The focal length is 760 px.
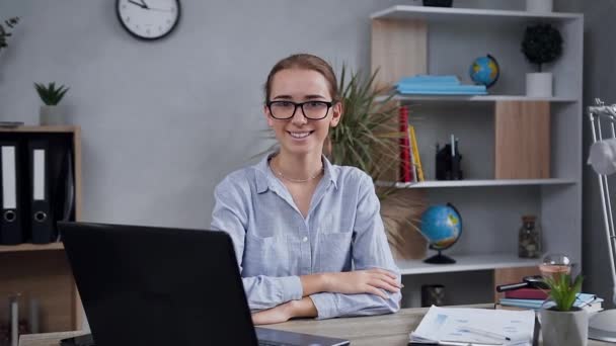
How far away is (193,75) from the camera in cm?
341

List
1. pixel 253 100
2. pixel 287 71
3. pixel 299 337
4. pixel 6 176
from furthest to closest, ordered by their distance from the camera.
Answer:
1. pixel 253 100
2. pixel 6 176
3. pixel 287 71
4. pixel 299 337

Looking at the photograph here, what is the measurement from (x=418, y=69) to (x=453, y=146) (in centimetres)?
42

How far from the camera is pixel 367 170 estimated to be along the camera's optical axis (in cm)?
327

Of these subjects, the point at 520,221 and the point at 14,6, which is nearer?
the point at 14,6

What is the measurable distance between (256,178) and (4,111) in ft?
5.33

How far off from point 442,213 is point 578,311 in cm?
216

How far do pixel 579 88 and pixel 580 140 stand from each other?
25 cm

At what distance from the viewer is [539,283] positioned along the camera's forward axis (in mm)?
1747

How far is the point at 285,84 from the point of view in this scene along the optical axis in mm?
1991

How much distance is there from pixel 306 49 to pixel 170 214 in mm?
1003

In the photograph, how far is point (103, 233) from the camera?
1.10m

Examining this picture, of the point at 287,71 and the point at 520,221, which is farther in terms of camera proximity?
the point at 520,221

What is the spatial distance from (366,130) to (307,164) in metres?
1.21

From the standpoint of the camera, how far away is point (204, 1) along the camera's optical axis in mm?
3412

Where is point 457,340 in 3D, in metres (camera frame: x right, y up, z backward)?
(0.28, -0.32, -1.42)

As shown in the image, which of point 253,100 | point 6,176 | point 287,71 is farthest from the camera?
point 253,100

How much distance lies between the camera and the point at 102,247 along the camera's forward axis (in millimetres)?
1118

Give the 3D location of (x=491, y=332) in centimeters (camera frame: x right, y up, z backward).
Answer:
(36, -31, -148)

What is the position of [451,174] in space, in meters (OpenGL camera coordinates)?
(0.68, -0.01, -3.61)

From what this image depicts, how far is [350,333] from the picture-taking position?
1.56m

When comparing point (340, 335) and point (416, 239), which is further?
point (416, 239)

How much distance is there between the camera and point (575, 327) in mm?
1341
